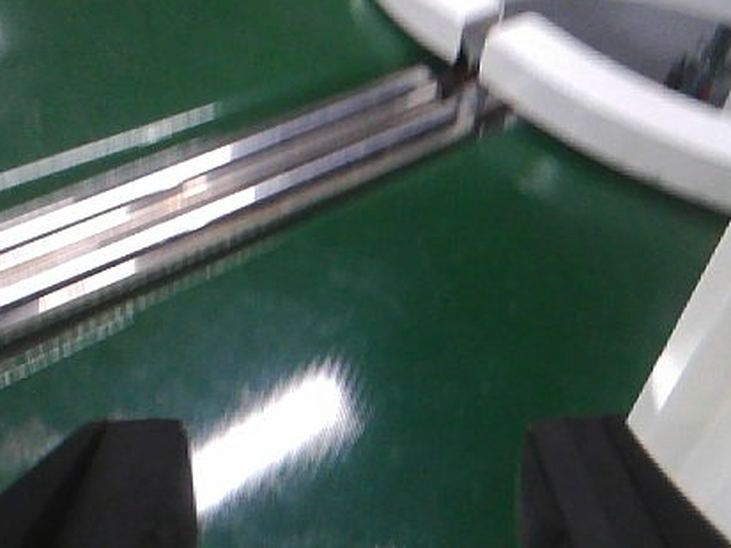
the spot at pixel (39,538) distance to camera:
8.5 centimeters
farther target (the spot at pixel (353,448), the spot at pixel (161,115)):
the spot at pixel (161,115)
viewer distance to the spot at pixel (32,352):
40.4 centimeters
